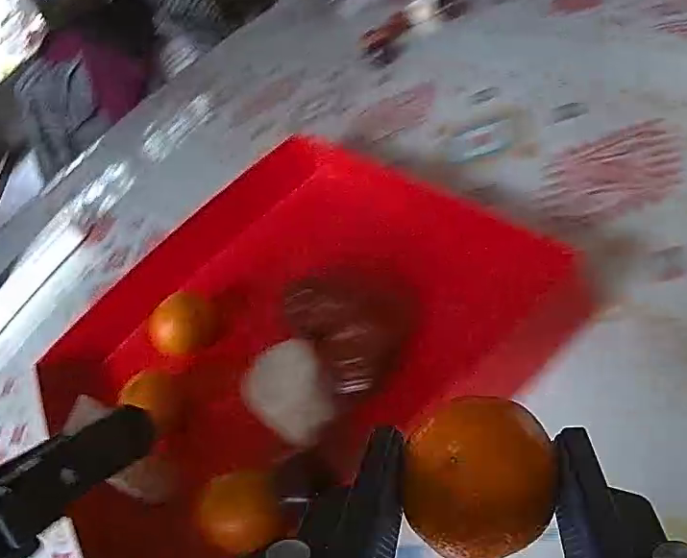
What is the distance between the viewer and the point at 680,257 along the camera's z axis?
0.724 ft

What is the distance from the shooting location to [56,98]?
1005 millimetres

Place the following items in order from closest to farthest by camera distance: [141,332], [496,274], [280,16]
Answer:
[496,274] → [141,332] → [280,16]

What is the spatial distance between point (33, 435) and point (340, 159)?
271 mm

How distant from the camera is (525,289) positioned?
0.244 m

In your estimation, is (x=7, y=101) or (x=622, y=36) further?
(x=7, y=101)

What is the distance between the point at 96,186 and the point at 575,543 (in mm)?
626

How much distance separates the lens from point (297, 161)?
382mm

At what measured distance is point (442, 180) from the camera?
1.087 feet

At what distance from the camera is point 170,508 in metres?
0.251

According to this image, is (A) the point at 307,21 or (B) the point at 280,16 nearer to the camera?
(A) the point at 307,21

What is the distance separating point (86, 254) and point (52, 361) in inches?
6.92

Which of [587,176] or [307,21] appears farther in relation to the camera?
[307,21]

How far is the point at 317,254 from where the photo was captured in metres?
0.328

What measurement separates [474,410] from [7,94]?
196.66 inches

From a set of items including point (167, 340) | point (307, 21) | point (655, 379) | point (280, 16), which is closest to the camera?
point (655, 379)

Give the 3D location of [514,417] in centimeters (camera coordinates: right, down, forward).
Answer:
(3.1, 2.6, 10.4)

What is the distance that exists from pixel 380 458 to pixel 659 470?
0.122 meters

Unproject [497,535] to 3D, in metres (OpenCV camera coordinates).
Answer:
(0.026, 0.046, 0.097)

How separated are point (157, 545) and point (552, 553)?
0.172 metres

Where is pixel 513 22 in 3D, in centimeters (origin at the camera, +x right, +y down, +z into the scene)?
(13.4, -21.7, 44.8)

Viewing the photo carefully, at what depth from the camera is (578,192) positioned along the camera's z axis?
0.275m

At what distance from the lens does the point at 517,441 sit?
9.9 cm
